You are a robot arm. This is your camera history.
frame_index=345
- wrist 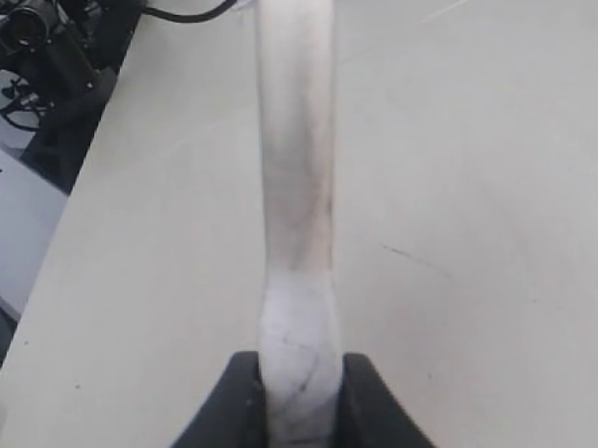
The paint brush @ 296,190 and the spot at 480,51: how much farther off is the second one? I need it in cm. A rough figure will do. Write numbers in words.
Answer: fifty-three centimetres
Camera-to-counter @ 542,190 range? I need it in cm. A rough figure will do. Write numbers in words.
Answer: forty-four centimetres
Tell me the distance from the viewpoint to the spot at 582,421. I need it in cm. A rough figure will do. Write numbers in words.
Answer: thirty-one centimetres
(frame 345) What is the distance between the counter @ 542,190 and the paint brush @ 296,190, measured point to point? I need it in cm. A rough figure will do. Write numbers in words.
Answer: thirty-eight centimetres
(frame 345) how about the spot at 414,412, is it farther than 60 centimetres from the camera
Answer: no
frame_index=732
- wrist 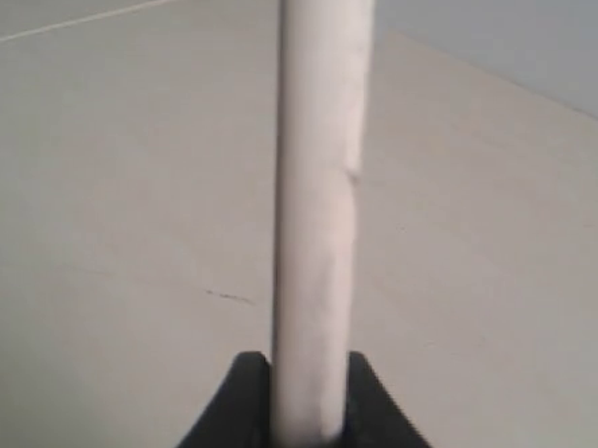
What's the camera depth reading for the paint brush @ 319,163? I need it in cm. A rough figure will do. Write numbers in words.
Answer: eight centimetres
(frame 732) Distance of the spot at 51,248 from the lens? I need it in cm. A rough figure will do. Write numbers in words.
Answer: thirty-eight centimetres
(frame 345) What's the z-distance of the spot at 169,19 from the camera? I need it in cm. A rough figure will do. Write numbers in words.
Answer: one hundred twenty-eight centimetres
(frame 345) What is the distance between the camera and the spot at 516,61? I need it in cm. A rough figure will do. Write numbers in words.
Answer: fifty-eight centimetres
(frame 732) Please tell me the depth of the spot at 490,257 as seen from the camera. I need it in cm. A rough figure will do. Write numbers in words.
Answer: forty centimetres
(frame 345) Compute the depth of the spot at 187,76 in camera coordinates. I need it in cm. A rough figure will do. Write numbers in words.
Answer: ninety-seven centimetres
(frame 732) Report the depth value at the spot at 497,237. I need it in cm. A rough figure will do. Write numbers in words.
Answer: forty-two centimetres
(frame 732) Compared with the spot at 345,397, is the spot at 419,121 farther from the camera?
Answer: yes
